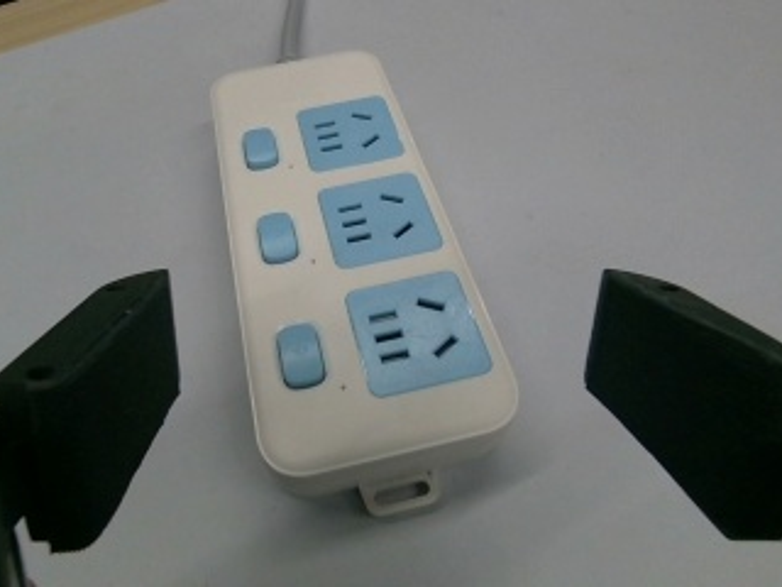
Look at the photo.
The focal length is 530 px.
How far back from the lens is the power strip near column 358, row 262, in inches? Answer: About 6.3 in
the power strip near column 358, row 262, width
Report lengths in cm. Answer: About 6.8 cm
